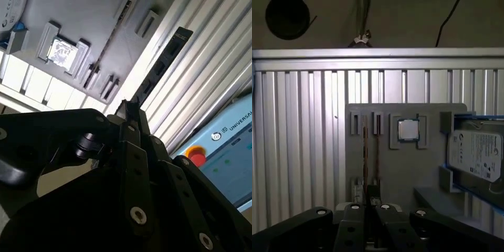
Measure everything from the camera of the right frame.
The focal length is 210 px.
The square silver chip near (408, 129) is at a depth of 338 millimetres.
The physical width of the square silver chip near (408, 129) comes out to 34 millimetres.
